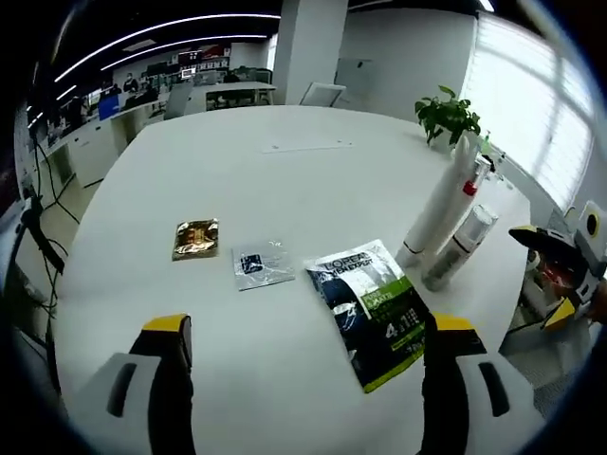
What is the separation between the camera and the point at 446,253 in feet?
0.627

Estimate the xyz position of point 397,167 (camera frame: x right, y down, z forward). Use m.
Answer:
(0.246, -0.163, 0.495)

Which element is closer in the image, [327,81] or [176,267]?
[176,267]

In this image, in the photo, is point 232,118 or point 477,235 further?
point 232,118

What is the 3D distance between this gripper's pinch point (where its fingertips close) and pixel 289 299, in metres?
0.084

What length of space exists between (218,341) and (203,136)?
563mm

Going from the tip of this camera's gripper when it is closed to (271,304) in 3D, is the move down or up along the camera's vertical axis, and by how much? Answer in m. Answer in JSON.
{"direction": "down", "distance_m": 0.030}

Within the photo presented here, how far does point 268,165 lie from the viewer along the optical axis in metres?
0.399

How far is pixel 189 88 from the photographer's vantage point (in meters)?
1.268

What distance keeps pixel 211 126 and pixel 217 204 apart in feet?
1.521

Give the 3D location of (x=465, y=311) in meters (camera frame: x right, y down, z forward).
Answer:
(0.223, 0.120, 0.201)

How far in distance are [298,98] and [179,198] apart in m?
2.795

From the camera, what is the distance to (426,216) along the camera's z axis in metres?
0.197

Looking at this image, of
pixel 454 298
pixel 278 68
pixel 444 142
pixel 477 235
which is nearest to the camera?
pixel 477 235

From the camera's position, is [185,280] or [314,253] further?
[314,253]

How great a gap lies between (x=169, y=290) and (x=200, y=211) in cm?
13.6

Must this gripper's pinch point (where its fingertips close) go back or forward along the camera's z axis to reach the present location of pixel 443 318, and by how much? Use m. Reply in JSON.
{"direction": "back", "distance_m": 0.043}

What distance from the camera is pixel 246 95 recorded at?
2.551 m

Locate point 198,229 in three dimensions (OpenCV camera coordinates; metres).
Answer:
(-0.153, 0.004, 0.251)

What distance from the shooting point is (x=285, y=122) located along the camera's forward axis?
2.138ft

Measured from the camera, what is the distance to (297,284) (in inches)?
8.50

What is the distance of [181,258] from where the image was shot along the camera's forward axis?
214mm

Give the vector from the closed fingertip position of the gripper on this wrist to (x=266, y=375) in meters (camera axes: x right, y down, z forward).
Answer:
(-0.035, 0.082, 0.016)

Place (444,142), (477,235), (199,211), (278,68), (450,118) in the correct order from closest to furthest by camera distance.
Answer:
(477,235), (199,211), (450,118), (444,142), (278,68)

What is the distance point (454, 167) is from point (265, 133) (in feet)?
1.735

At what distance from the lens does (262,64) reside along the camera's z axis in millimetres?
4383

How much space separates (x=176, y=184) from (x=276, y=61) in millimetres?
3087
